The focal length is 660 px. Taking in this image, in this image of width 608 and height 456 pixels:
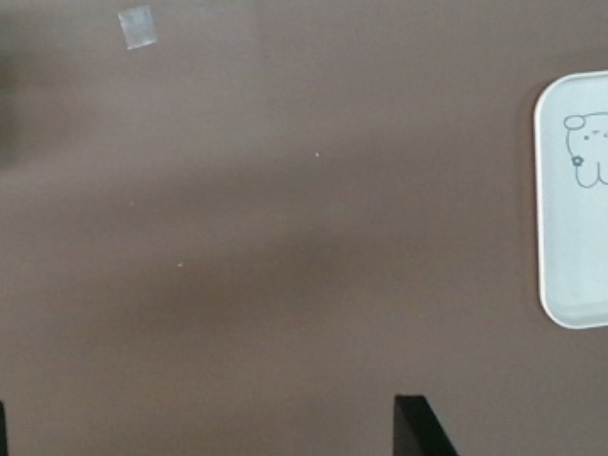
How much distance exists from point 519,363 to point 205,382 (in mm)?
275

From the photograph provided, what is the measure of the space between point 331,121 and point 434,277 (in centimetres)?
16.1

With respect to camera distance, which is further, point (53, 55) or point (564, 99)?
point (564, 99)

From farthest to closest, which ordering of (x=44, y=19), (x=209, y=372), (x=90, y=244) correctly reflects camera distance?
(x=209, y=372), (x=90, y=244), (x=44, y=19)

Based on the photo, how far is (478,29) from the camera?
0.532 meters

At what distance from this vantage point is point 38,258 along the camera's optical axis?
0.521 meters

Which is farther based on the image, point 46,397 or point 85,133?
point 46,397

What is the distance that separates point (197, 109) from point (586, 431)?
1.484 ft

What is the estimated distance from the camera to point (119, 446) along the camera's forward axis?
1.865 feet

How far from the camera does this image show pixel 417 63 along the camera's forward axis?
53.1 cm

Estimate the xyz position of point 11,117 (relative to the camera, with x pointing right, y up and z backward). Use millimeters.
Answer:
(-230, 86, -492)

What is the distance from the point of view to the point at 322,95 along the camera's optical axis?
0.525 m

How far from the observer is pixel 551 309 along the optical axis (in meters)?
0.597

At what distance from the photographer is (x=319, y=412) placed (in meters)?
0.589

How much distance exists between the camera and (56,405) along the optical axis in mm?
551

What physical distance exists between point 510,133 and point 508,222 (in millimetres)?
76

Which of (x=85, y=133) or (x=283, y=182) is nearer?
(x=85, y=133)

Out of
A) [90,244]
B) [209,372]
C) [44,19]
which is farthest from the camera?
[209,372]

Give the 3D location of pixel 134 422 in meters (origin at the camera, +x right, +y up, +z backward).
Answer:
(-0.145, -0.165, -0.566)

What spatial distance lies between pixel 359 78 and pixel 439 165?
99 millimetres

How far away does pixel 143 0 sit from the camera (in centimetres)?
48.7

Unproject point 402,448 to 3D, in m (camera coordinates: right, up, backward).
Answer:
(0.021, -0.047, -0.147)

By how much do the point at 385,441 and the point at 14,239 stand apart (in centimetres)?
36.2
